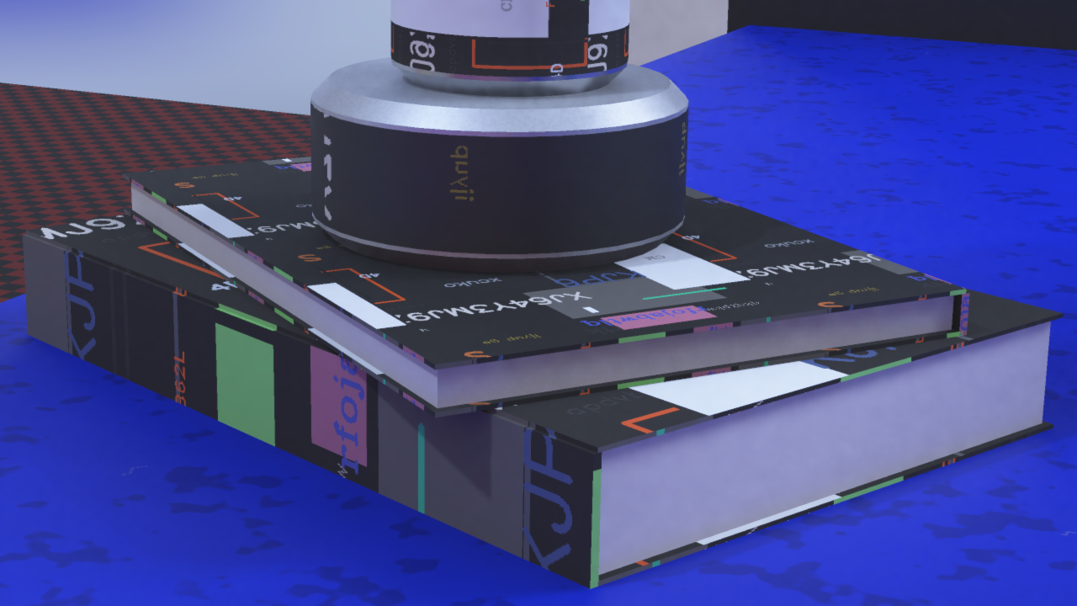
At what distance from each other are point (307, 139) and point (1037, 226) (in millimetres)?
4691

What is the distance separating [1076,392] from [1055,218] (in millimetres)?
184

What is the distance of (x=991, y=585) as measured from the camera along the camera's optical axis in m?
0.384

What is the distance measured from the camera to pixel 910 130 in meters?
0.808

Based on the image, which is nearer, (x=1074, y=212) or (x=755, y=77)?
(x=1074, y=212)

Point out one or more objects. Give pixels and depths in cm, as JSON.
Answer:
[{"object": "can", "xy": [497, 171], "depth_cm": 43.8}]

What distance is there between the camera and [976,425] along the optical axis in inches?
17.83

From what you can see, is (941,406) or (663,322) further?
(941,406)

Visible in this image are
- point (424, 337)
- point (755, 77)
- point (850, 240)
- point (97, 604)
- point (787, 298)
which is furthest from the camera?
point (755, 77)

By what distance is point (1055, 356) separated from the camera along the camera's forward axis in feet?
1.716

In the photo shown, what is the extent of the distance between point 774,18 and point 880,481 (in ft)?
2.188

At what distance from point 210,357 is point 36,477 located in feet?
0.168

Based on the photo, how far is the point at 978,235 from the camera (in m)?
0.645

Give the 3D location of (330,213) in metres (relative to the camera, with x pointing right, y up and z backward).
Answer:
(-0.046, 0.020, -0.462)

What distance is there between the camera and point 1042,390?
0.467 m

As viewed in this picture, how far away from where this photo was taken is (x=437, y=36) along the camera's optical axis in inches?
17.72

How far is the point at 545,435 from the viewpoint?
0.381 meters

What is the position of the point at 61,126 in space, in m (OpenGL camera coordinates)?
(-1.217, 0.449, -5.379)
